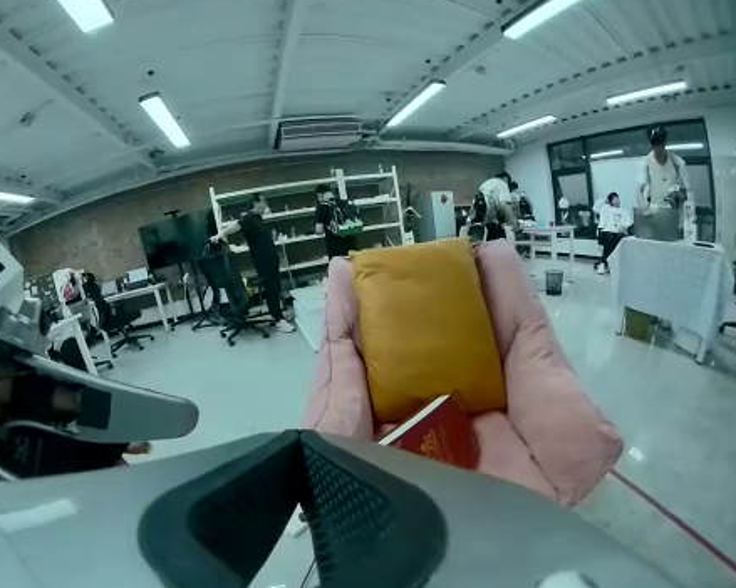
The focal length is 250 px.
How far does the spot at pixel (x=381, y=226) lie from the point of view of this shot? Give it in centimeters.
447.4 centimeters

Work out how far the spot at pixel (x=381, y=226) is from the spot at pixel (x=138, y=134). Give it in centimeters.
403.2 centimeters

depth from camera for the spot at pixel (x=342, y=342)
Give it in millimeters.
695 millimeters

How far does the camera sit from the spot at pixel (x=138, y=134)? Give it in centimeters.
219.5 centimeters

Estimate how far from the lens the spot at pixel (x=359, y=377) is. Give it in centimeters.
62.7 centimeters

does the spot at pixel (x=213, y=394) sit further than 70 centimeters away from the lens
Yes

